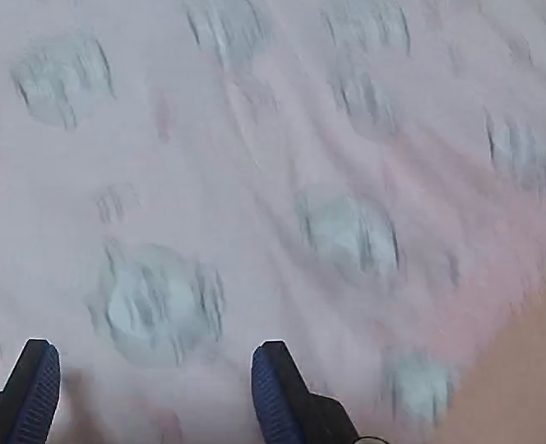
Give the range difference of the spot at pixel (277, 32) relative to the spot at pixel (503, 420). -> 2.3 inches
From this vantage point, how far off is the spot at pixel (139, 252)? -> 6.9 inches
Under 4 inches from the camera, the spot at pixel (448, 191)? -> no
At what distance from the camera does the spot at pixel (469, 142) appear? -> 9.2 inches
